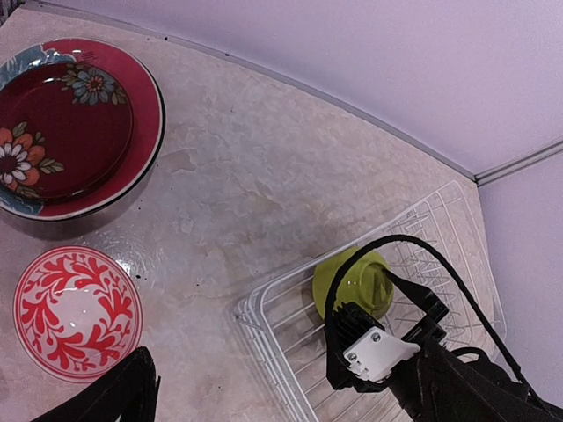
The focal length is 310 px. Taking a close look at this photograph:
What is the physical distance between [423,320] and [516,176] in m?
0.743

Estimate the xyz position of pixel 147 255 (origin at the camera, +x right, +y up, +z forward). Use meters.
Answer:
(-0.141, -0.046, 0.302)

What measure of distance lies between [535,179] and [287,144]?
735mm

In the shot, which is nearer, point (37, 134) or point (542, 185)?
point (37, 134)

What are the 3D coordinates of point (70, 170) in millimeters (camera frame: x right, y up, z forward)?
(-192, 37, 235)

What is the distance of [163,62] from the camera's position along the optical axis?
377 mm

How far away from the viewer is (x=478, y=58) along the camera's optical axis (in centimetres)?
42.0

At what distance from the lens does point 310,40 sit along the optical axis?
437 mm

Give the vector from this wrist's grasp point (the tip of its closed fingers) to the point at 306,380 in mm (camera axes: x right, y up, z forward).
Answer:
(29, -159, 253)

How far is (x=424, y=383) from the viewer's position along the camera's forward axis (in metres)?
0.087

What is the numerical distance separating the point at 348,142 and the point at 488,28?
1.039 ft

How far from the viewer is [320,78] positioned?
1.702 ft

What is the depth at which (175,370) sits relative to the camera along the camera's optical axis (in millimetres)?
279

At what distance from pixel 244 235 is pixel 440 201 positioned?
469 millimetres

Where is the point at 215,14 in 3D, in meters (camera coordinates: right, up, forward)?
(-0.099, 0.291, 0.389)

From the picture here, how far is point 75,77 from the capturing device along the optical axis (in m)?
0.257

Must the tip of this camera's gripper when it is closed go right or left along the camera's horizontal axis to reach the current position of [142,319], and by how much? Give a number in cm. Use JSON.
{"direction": "left", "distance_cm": 11.6}

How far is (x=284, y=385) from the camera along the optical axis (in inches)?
13.05

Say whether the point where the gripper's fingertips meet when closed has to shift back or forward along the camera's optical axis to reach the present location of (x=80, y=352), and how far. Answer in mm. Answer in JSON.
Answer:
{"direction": "forward", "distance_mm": 125}

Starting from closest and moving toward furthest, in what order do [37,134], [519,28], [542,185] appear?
1. [37,134]
2. [519,28]
3. [542,185]

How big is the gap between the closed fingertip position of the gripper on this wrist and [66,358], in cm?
23.1

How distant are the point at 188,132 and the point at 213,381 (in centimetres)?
29.5

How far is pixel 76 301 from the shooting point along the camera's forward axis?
238 millimetres

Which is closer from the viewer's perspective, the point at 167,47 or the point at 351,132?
the point at 167,47

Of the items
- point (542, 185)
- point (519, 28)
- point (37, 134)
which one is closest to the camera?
point (37, 134)

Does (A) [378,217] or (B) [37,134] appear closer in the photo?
(B) [37,134]

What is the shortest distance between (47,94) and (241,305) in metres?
0.313
